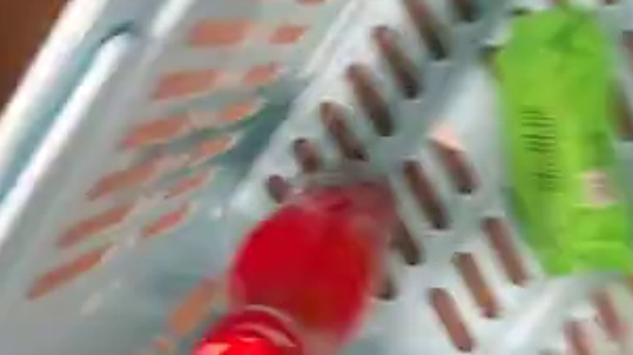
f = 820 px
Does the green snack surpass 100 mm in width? no
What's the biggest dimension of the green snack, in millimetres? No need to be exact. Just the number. 113
